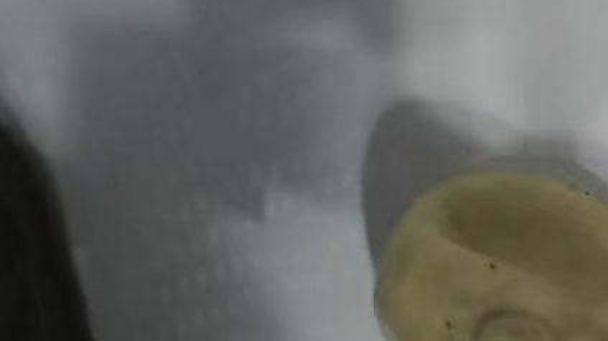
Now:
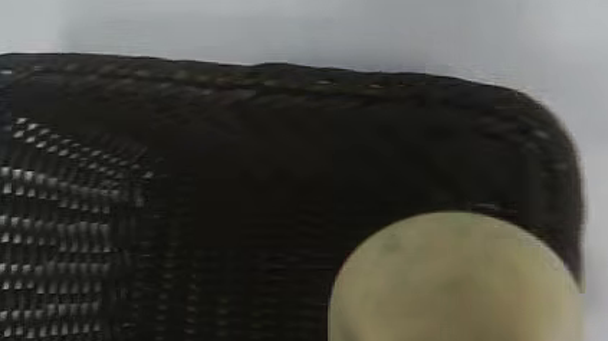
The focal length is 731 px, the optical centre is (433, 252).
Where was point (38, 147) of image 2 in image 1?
out of view
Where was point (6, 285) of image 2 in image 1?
out of view
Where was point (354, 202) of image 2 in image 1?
out of view
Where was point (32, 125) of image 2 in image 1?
out of view
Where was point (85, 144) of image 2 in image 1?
out of view
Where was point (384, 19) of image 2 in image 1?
out of view
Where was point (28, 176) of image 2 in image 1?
out of view
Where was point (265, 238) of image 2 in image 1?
out of view
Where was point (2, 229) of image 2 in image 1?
out of view
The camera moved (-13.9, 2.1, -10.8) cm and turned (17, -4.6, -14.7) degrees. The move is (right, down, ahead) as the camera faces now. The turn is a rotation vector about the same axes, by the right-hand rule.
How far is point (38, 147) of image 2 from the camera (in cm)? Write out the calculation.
In image 1: out of view, so can't triangulate
Depth by eye ≈ 35.3 cm
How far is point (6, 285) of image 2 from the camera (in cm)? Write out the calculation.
In image 1: out of view, so can't triangulate
Depth by eye ≈ 34.9 cm
